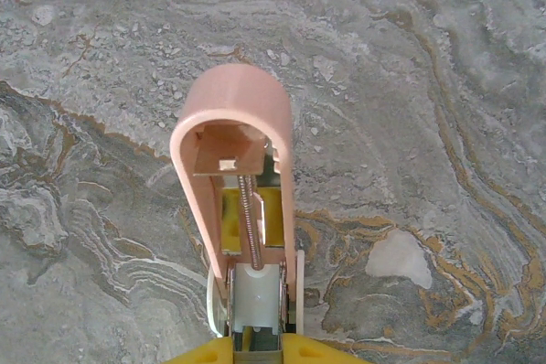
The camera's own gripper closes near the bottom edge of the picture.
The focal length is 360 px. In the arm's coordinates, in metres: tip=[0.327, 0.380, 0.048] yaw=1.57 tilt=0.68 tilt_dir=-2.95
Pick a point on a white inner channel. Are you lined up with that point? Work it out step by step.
White inner channel: pixel (258, 302)
Spot straight below the gripper: (260, 353)
Gap right in the picture ≈ -0.001 m
Gap up in the picture ≈ 0.014 m
Picture right, in the arm's axes = (cos(yaw), sin(yaw)) = (cos(1.57), sin(1.57)) = (0.001, 1.000)
Picture up, in the arm's axes = (-sin(yaw), cos(yaw)) = (-1.000, 0.001)
Move = gap right × picture right + gap up × picture up = -0.001 × (0.001, 1.000) + 0.014 × (-1.000, 0.001) = (-0.014, -0.001) m
New position = tip + move = (0.327, 0.380) + (-0.014, -0.001) = (0.313, 0.379) m
Length of the move = √((-0.014)² + (-0.001)²) = 0.014 m
Lined up (within 0.02 m)? 0.014 < 0.02, so yes
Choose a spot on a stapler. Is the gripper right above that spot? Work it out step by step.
Stapler: pixel (231, 110)
Spot straight below the gripper: (260, 353)
Gap right in the picture ≈ 0.004 m
Gap up in the picture ≈ 0.044 m
Picture right, in the arm's axes = (cos(yaw), sin(yaw)) = (cos(1.57), sin(1.57)) = (0.001, 1.000)
Picture up, in the arm's axes = (-sin(yaw), cos(yaw)) = (-1.000, 0.001)
Move = gap right × picture right + gap up × picture up = 0.004 × (0.001, 1.000) + 0.044 × (-1.000, 0.001) = (-0.044, 0.004) m
New position = tip + move = (0.327, 0.380) + (-0.044, 0.004) = (0.283, 0.384) m
Length of the move = √((-0.044)² + 0.004²) = 0.044 m
Lined up (within 0.02 m)? 0.044 ≥ 0.02, so no
